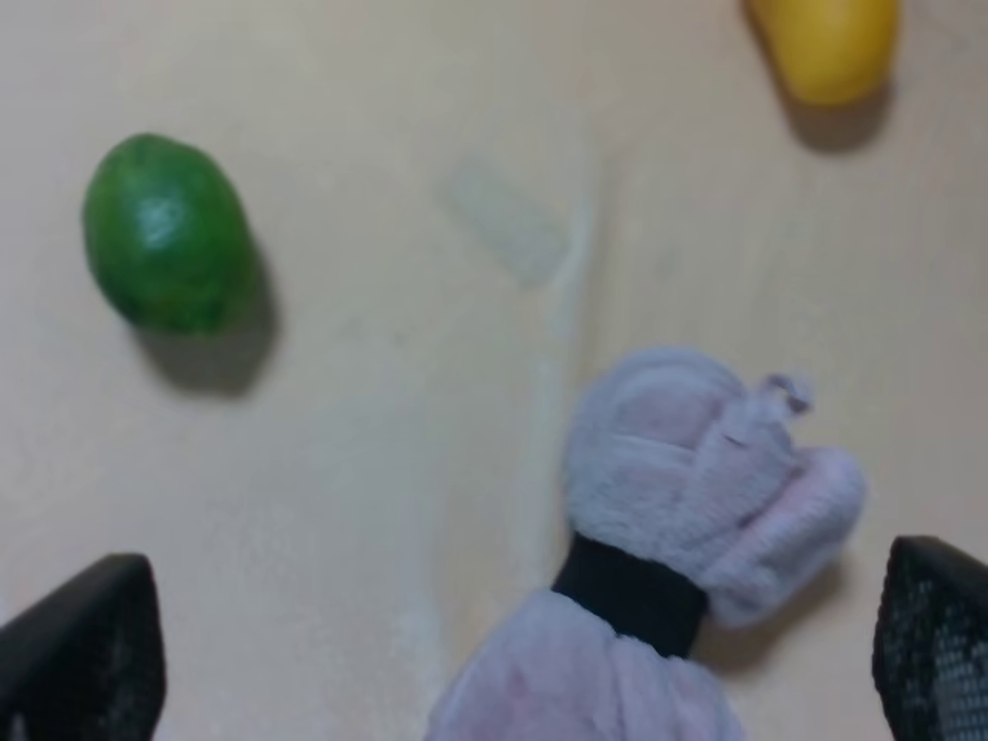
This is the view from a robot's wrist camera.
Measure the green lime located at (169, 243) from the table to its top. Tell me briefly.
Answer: In this pose, the height of the green lime located at (169, 243) is 6.0 cm.
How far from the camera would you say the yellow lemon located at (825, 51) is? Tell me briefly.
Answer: The z-distance from the camera to the yellow lemon located at (825, 51) is 40.1 cm.
